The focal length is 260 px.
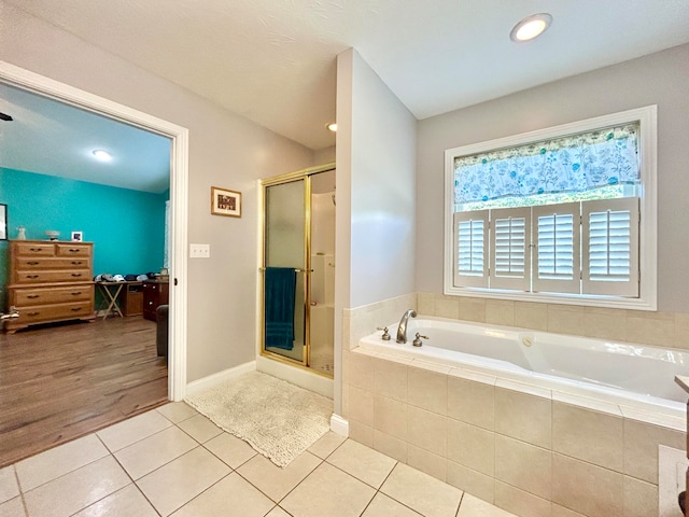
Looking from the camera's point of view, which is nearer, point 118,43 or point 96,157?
point 118,43

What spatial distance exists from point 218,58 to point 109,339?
374 centimetres

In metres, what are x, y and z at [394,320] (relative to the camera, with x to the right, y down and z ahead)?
(0.41, 0.51, 2.11)

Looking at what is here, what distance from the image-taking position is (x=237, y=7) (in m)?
1.34

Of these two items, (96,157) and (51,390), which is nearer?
(51,390)

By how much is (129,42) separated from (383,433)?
2793 mm

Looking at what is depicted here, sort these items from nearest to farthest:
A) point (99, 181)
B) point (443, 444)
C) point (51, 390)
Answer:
point (443, 444) < point (51, 390) < point (99, 181)

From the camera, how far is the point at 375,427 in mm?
1517

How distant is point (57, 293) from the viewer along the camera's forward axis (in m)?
4.00

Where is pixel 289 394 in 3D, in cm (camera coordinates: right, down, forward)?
(-45, 111, 209)

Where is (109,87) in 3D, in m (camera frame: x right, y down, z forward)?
(-1.51, -1.10, 1.65)

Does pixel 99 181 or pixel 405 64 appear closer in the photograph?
pixel 405 64

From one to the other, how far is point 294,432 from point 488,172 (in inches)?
98.3

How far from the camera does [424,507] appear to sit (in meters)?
1.15

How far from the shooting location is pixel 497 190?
7.19 feet

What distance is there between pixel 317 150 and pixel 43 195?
480 cm

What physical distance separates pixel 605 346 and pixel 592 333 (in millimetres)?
105

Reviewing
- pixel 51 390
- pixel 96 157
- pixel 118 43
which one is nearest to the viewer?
pixel 118 43

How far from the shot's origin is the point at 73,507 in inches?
44.0

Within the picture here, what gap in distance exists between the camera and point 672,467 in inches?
34.8

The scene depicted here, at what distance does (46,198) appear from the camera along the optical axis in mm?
4328

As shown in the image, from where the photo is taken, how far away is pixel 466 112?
230 cm

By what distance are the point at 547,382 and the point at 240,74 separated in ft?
8.60
